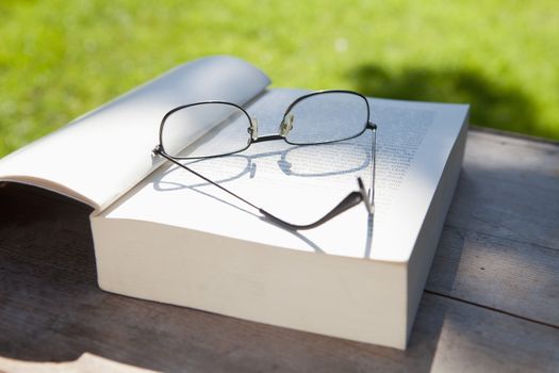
Edge to edge, how wide is the thick book pages at (299, 191)?
The width across the thick book pages at (299, 191) works out to 13.4 centimeters.
Which is more close to camera, the thick book pages at (299, 191) or the eyeglasses at (293, 128)?
Between the thick book pages at (299, 191) and the eyeglasses at (293, 128), the one more in the foreground is the thick book pages.
Now find how far the eyeglasses at (293, 128) is from the thick book pages at (299, 191).
The Euclidean distance from the thick book pages at (299, 191) to the eyeglasses at (293, 128) measures 10.5 centimeters.
Which is physically bigger? the thick book pages at (299, 191) or the eyeglasses at (293, 128)
If the thick book pages at (299, 191) and the eyeglasses at (293, 128) were placed side by side, the bigger would be the thick book pages.
